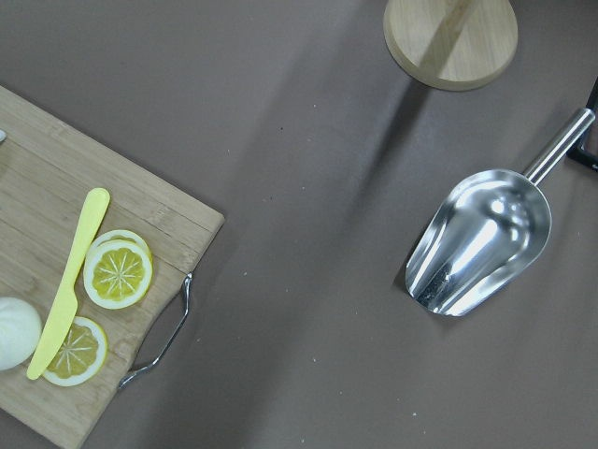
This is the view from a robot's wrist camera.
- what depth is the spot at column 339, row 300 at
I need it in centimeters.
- ~41.2 cm
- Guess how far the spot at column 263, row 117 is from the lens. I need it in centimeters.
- ~45.1 cm
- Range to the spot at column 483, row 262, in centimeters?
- ~40.0 cm
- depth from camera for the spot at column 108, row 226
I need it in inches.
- ~15.8 in
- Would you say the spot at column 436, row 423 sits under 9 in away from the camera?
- no
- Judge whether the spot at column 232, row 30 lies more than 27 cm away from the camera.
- yes
